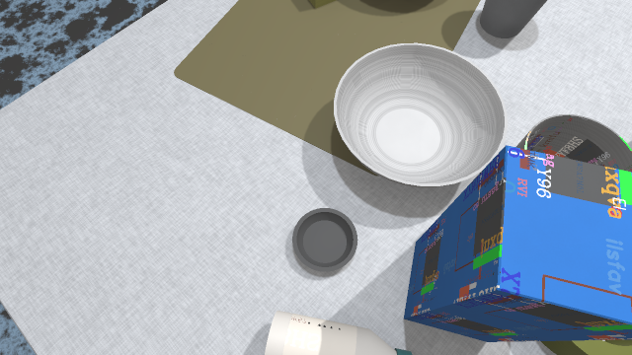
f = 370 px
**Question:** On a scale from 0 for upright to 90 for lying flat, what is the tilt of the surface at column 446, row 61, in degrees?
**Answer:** 21 deg

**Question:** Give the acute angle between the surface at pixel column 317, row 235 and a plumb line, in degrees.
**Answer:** 90 deg

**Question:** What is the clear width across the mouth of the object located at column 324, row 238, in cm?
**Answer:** 5.9 cm

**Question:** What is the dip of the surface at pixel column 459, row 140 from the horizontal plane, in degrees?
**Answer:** 38 deg

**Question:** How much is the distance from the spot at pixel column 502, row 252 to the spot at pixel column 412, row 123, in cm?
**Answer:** 29.6 cm

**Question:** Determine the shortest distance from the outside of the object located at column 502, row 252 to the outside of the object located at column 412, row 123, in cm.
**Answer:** 4.0 cm

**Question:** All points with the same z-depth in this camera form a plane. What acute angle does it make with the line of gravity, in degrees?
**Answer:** 65 deg

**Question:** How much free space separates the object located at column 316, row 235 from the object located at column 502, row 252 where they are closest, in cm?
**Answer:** 6.0 cm

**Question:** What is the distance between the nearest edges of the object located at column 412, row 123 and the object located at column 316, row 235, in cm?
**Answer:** 5.5 cm

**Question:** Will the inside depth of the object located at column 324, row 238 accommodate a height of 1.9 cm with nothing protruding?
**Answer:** no

